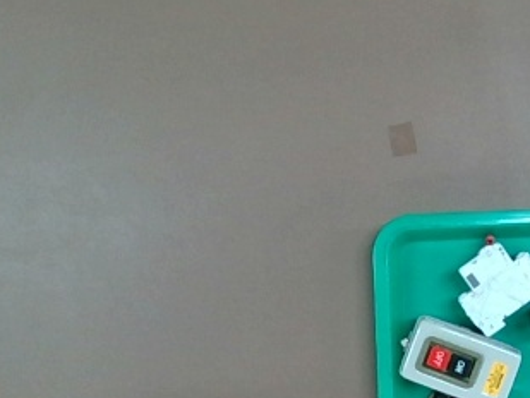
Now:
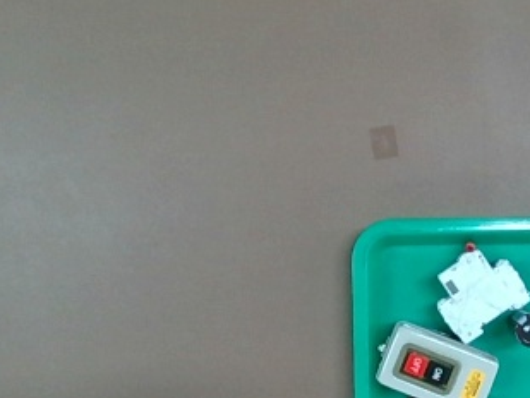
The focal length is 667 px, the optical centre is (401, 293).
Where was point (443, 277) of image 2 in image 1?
[464, 270]
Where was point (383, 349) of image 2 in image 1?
[405, 343]
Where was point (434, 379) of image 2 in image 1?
[457, 373]
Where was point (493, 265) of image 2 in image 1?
[513, 257]
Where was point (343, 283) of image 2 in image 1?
[365, 280]
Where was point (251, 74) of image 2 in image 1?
[270, 76]
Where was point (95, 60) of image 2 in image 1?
[119, 67]
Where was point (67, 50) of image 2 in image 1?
[93, 58]
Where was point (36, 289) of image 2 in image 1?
[66, 291]
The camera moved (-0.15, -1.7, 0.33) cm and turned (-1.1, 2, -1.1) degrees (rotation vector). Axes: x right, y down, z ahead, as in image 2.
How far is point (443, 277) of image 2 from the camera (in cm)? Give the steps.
In image 1: (464, 270)
Lens distortion: small
Corrected for the turn = (464, 270) rotated by (1.1, -2, 1.1) degrees = (441, 258)
Parallax in y = 258 - 277 = -19 px
Pixels from centre = 258 - 293 = -35 px
Depth = (focal length * move down - pixels from centre * move ahead) / parallax = (667 * (-1.7) - (-35) * 0.33) / (-19) = (-1133.9 - (-11.55)) / (-19) = -1122.35 / (-19) = 59.1 cm
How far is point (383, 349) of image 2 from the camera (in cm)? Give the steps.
In image 1: (405, 343)
Lens distortion: small
Corrected for the turn = (405, 343) rotated by (1.1, -2, 1.1) degrees = (381, 330)
Parallax in y = 330 - 349 = -19 px
Pixels from centre = 330 - 293 = 37 px
Depth = (focal length * move down - pixels from centre * move ahead) / parallax = (667 * (-1.7) - 37 * 0.33) / (-19) = (-1133.9 - 12.21) / (-19) = -1146.11 / (-19) = 60.3 cm
